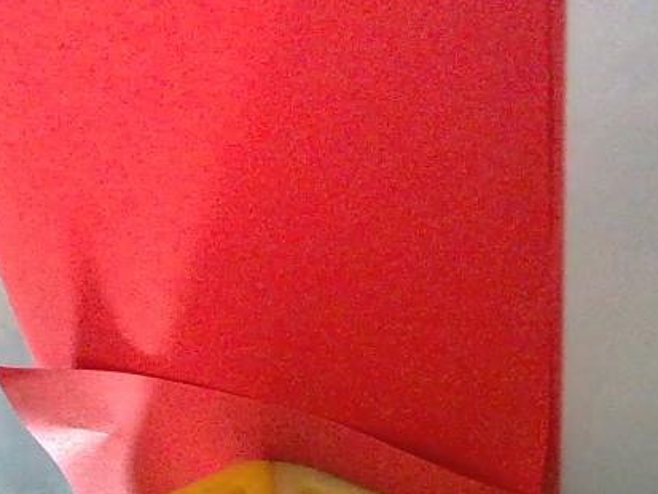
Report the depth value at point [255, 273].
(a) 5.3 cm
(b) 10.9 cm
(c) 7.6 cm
(c)

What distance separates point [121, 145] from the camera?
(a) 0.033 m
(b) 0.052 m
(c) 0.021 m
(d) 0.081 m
(d)

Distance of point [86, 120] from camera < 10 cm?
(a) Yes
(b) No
(a)

